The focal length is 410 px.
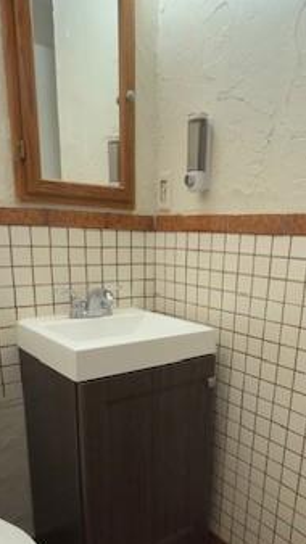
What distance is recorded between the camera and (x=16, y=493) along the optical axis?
129 cm

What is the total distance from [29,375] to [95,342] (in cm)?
32

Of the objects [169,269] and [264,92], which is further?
[169,269]

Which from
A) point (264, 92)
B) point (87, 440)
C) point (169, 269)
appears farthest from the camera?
point (169, 269)

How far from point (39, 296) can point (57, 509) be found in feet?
2.13

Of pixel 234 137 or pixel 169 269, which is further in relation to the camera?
pixel 169 269

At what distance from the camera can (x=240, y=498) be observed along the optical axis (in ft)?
3.96

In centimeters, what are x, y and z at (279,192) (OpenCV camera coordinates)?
(33, -19, 111)

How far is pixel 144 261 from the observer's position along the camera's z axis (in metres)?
1.56

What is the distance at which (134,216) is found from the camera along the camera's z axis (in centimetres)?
152

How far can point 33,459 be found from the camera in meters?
1.25

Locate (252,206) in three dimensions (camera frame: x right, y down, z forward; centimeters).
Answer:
(28, -17, 119)

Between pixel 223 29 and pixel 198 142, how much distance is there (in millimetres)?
289

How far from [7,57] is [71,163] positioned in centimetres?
29

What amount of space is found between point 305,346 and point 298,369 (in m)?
0.07

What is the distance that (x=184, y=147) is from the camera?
1451 mm

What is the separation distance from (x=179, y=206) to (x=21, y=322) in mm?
644

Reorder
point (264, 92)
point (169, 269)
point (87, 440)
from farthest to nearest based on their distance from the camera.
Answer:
point (169, 269)
point (264, 92)
point (87, 440)

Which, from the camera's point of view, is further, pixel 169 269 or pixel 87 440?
pixel 169 269

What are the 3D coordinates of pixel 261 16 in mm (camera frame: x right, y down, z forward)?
(278, -614, 1164)

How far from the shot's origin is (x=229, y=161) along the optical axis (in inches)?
49.7

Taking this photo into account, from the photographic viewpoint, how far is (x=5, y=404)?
127cm

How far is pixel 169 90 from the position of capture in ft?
4.93
